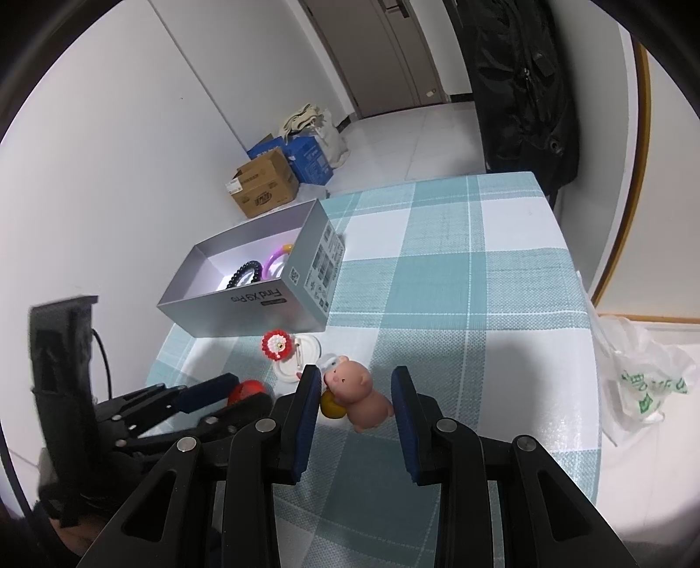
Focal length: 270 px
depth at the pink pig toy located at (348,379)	11.1 centimetres
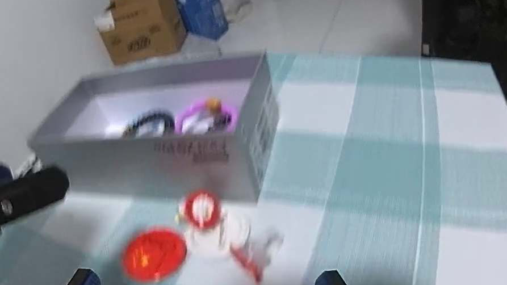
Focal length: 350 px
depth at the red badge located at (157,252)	21.8 centimetres
